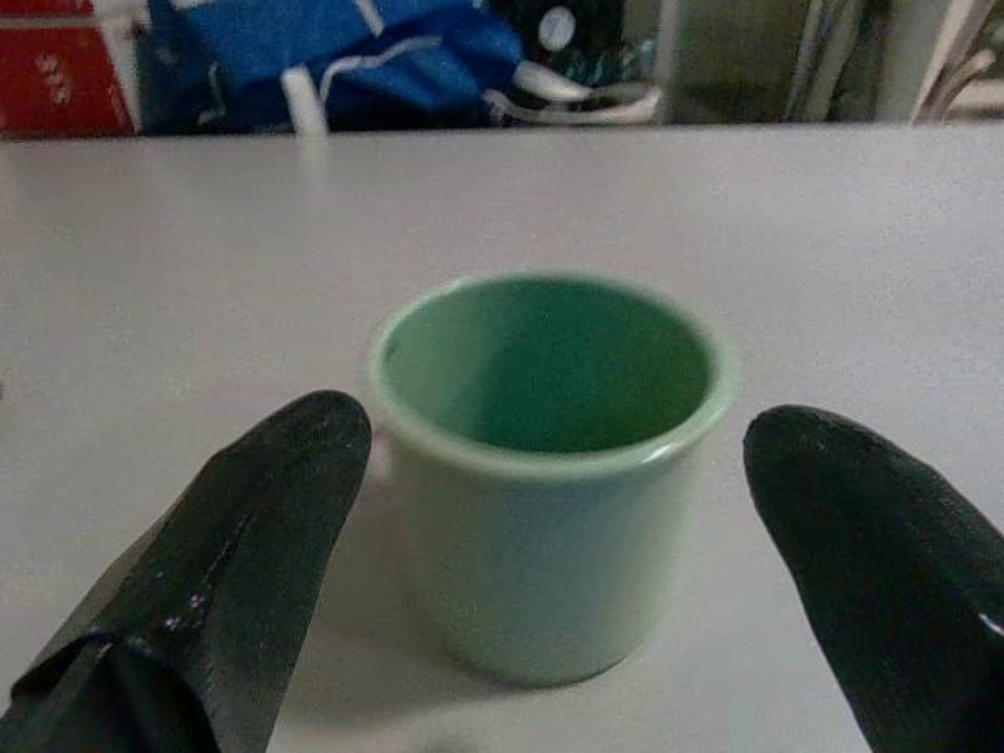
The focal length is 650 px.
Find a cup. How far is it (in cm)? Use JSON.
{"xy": [540, 472], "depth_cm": 12.0}
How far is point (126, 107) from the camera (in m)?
0.661
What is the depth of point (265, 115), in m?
0.640
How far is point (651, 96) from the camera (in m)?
0.727
